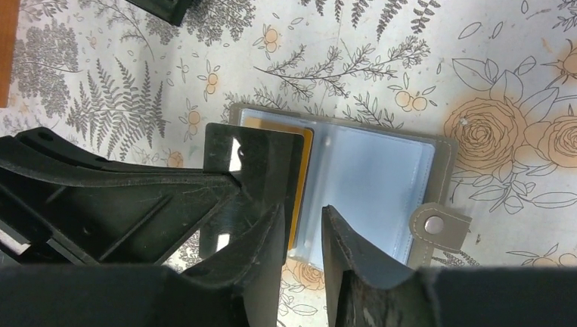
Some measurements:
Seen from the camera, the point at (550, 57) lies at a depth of 16cm.
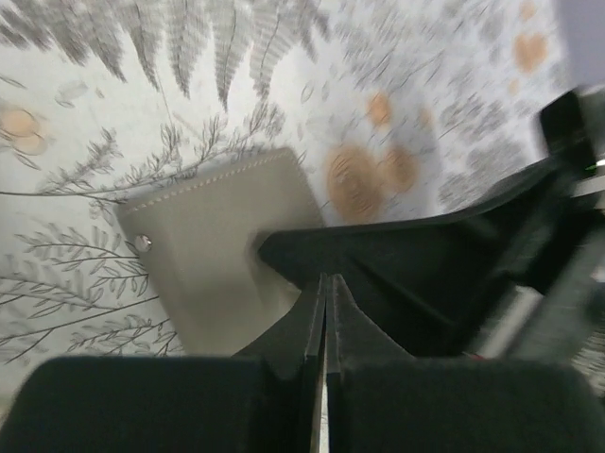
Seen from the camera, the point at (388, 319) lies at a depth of 16cm.
